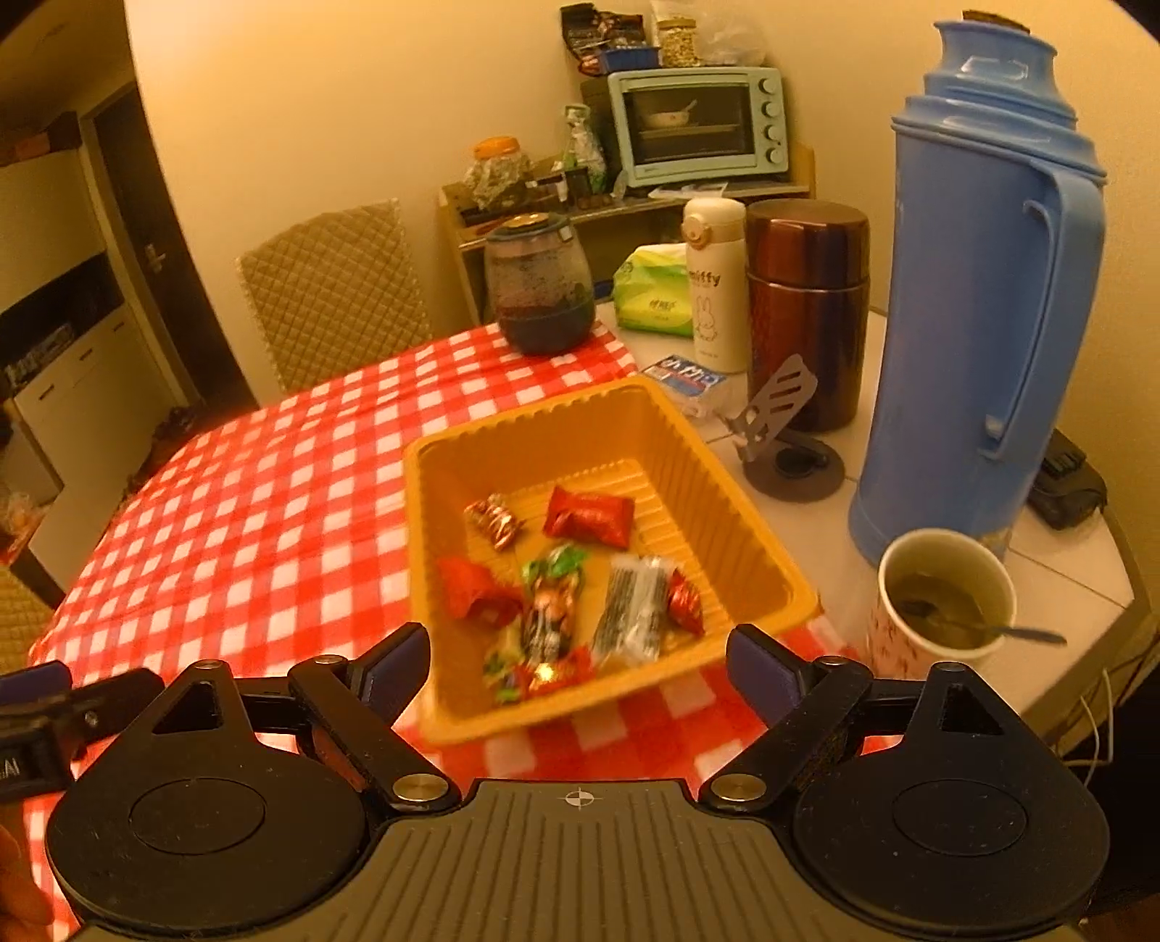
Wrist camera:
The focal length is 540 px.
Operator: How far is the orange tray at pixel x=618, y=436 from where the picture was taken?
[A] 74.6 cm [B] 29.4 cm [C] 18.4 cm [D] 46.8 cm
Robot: [D] 46.8 cm
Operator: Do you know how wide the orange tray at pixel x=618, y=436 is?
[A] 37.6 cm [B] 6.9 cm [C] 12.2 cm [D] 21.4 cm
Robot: [D] 21.4 cm
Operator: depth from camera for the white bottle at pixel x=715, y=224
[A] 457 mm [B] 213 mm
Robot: [A] 457 mm
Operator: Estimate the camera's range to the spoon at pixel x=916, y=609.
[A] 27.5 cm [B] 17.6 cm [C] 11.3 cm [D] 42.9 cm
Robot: [A] 27.5 cm
